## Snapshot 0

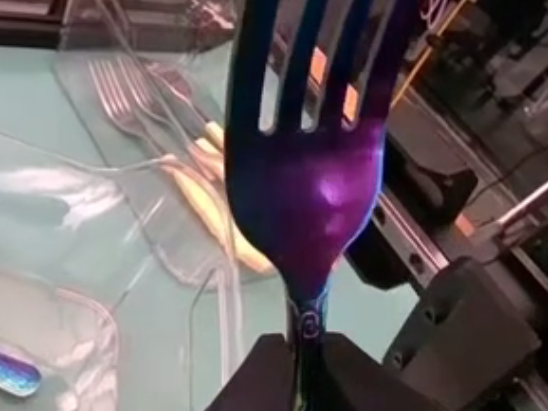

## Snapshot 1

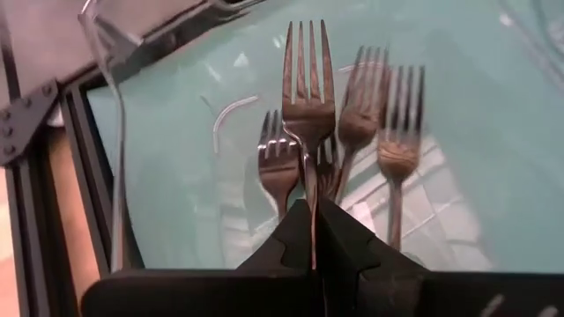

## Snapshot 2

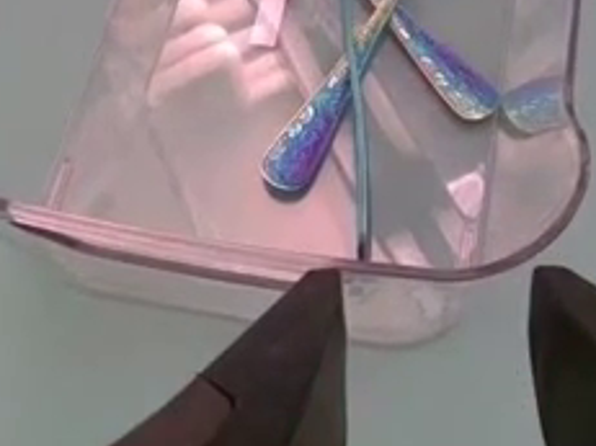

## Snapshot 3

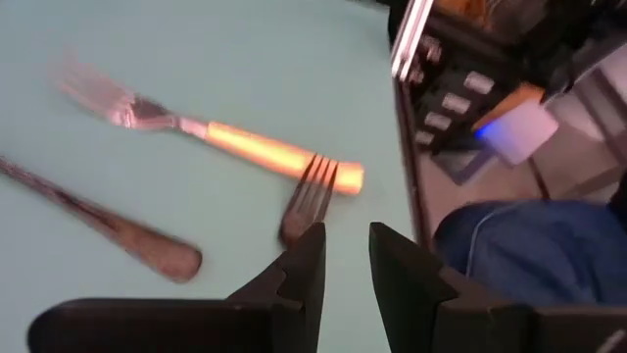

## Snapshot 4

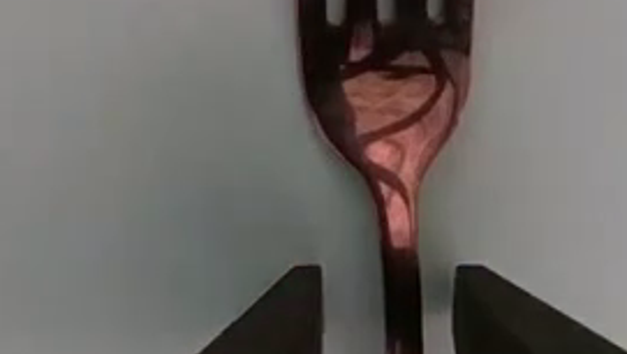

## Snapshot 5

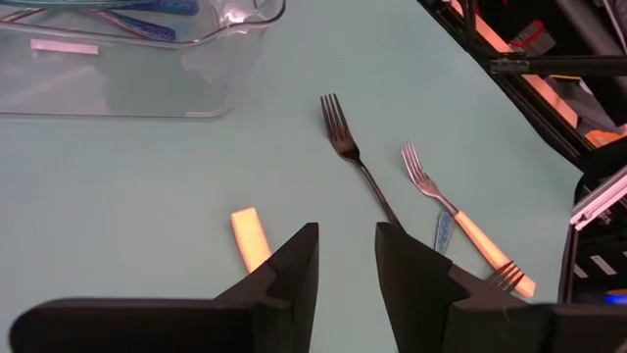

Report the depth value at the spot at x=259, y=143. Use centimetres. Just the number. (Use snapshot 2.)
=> 29.1
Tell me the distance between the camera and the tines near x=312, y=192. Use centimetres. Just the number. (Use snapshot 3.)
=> 21.5
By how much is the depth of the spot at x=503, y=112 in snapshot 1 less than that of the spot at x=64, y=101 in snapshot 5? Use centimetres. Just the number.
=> 3.7
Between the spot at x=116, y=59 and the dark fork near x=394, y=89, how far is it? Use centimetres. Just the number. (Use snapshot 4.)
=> 3.8
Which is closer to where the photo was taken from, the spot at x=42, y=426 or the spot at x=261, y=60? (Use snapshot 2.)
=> spot at x=42, y=426
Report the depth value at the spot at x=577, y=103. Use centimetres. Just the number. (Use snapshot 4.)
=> 10.5
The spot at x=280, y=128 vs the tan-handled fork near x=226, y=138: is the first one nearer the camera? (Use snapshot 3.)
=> no
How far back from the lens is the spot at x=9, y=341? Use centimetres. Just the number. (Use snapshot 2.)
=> 27.0
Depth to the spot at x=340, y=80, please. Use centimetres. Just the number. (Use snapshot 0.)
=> 9.3
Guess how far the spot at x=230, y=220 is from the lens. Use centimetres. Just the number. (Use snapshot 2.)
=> 28.1
